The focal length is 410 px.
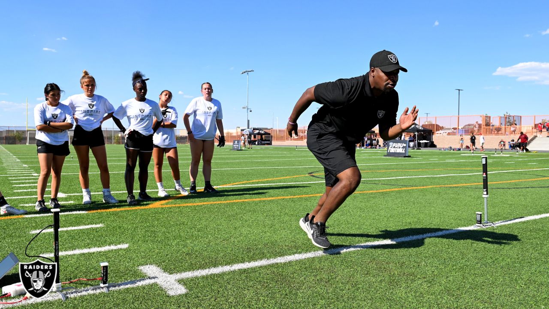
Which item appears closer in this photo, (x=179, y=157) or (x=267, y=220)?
(x=267, y=220)

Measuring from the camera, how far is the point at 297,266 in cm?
338

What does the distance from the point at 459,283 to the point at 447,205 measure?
3.61 m

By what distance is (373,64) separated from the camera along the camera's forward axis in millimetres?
3762

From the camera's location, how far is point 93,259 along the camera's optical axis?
3510 millimetres

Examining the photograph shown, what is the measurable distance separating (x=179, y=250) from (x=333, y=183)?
1.68 m

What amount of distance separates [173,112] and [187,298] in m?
5.38

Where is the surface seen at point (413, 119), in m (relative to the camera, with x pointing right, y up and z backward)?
(1.29, 0.33, -3.81)

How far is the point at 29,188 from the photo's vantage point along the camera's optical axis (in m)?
8.29

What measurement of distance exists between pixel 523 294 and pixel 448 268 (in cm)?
61

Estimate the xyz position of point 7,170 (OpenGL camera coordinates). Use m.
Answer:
(-8.03, -0.48, -12.34)

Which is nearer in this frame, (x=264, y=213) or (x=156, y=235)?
(x=156, y=235)

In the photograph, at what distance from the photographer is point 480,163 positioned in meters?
17.4

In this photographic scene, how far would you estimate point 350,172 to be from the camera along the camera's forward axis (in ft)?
12.8

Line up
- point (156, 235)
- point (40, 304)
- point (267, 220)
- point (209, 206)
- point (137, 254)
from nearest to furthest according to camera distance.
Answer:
point (40, 304)
point (137, 254)
point (156, 235)
point (267, 220)
point (209, 206)

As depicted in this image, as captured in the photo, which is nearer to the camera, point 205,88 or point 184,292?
point 184,292

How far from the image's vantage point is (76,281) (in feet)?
9.75

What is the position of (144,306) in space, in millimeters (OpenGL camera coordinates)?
(-820, -958, -2582)

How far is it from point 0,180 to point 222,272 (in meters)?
8.88

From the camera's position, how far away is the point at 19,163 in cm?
1542

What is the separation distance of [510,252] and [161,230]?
3570mm

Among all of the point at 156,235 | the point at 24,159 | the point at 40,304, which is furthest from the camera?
the point at 24,159

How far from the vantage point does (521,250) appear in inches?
151
